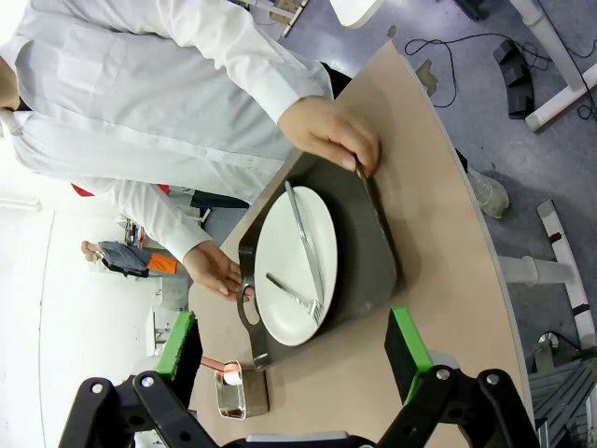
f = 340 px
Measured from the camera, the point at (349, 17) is 54 cm away.
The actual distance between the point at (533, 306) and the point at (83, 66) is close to 134 cm.
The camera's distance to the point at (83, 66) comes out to 45 cm.
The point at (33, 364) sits 388 cm from the camera.
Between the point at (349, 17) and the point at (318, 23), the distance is 219 cm.
